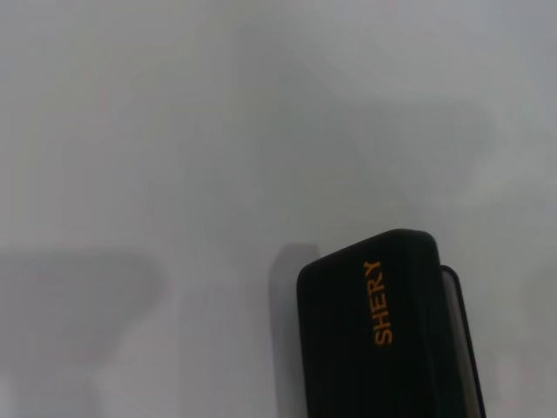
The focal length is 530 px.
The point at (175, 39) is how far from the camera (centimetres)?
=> 29.7 centimetres.
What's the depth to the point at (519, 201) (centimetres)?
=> 29.4 centimetres.
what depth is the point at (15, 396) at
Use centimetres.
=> 22.4 centimetres.
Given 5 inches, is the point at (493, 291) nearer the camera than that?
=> No.
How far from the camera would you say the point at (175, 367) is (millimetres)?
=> 237 millimetres.
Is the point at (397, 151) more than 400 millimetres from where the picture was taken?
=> No.
